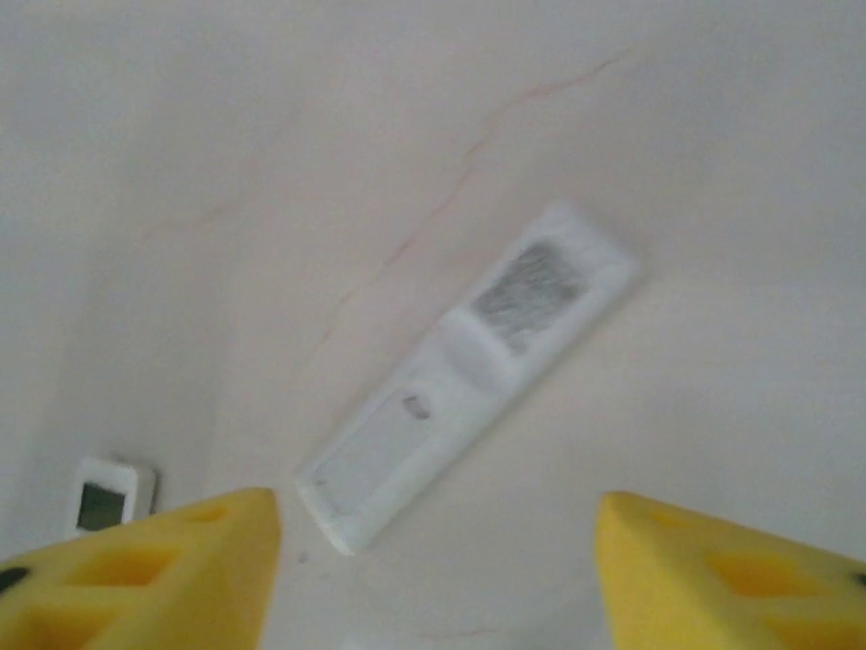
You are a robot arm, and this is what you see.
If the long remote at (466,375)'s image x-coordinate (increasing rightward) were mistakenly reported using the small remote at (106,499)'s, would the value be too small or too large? too small
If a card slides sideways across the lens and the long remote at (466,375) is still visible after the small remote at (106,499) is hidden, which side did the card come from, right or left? left
